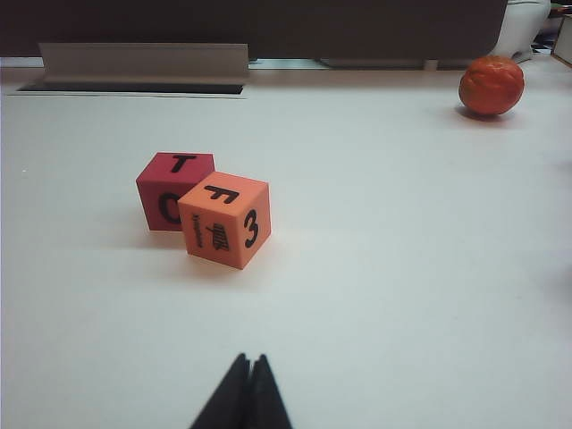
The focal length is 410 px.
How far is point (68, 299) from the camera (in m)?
0.289
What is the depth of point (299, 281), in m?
0.301
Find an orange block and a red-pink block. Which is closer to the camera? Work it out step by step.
Orange block: at (225, 212), depth ≈ 28.7 cm
Red-pink block: at (172, 174), depth ≈ 33.2 cm
Compare the depths: 28.7 < 33.2
Answer: orange block
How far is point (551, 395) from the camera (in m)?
0.225
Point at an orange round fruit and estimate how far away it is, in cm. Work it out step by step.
Pixel: (492, 87)
Endpoints: (491, 55), (491, 114)
Span in the image = 114 - 55 = 59 px
Actual span ≈ 7.3 cm
Depth = focal length × actual span / span in the image = 410 × 7.3 / 59 = 50.7 cm
